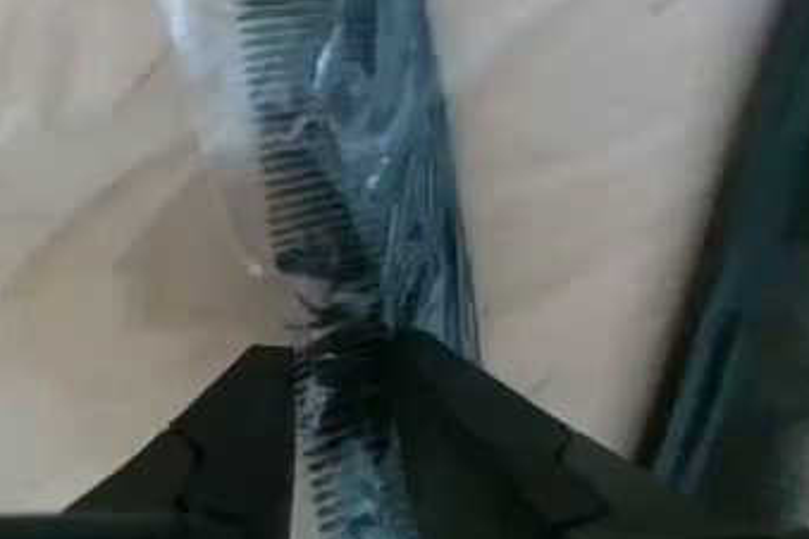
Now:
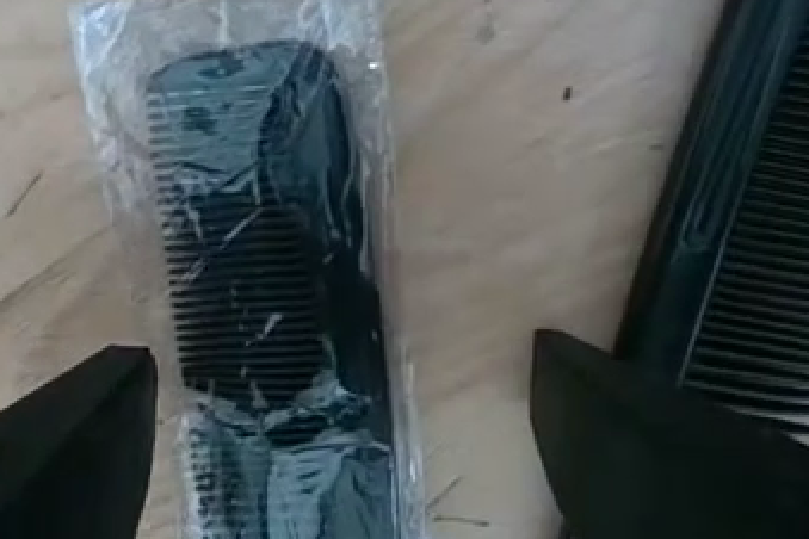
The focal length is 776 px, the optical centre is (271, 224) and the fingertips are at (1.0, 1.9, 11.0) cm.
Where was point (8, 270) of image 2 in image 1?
[116, 155]
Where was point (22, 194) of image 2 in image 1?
[136, 84]
